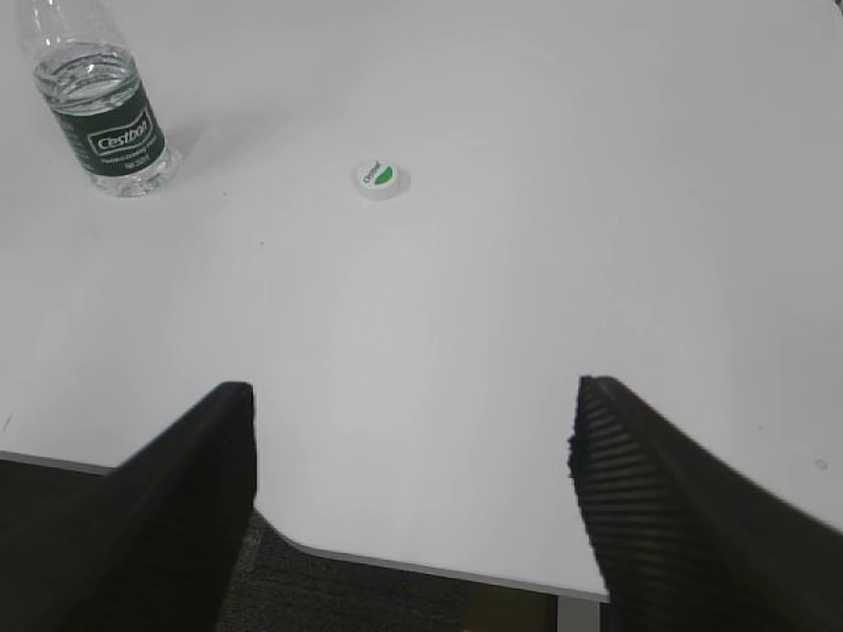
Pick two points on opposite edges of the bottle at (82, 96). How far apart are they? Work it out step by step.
Real size ≈ 5.2 cm
Edges: (52, 110), (136, 71)
Size in the image = sqrt((136 - 52)^2 + (110 - 71)^2) = 93 px
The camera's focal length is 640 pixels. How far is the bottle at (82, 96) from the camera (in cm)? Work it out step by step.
Depth = focal length * real size / size in the image = 640 * 5.2 / 93 = 35.8 cm
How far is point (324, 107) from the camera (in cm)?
54.0
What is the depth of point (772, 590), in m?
0.060
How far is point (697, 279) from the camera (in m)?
0.438
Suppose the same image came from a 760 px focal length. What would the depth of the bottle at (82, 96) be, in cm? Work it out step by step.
Depth = focal length * real size / size in the image = 760 * 5.2 / 93 = 42.5 cm
